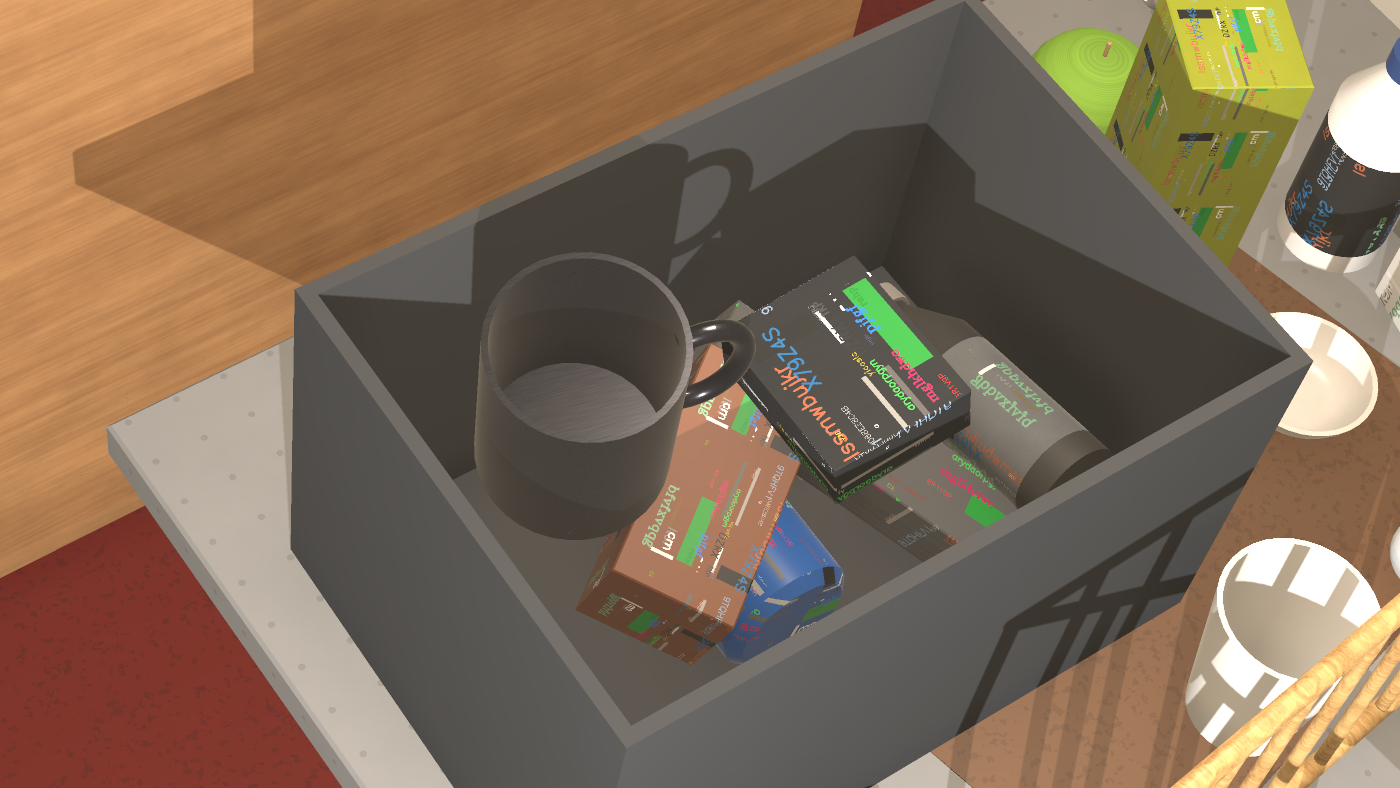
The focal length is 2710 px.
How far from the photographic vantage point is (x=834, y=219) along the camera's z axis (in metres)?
1.43

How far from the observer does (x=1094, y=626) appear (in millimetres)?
1353

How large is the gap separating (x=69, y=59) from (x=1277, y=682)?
811 mm

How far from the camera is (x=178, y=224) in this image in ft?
5.99

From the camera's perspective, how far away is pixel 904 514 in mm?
1356

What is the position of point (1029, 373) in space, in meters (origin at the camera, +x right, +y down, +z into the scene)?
(0.174, -0.011, 1.430)

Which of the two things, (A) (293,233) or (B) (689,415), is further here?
(A) (293,233)

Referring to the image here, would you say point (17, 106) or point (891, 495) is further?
point (17, 106)

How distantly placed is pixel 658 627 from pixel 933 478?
177 mm

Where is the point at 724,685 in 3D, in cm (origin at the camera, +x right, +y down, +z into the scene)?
(1.0, 11.8, 110.1)

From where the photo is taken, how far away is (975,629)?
1237 mm

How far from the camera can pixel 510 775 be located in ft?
4.00

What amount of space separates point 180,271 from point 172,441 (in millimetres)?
499

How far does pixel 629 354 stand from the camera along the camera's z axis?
124.1cm

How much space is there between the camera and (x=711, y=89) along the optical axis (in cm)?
213.8

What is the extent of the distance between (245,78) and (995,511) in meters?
0.64

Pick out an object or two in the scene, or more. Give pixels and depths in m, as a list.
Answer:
- mug (588, 380): 1.263 m

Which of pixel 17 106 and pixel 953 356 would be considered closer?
pixel 953 356
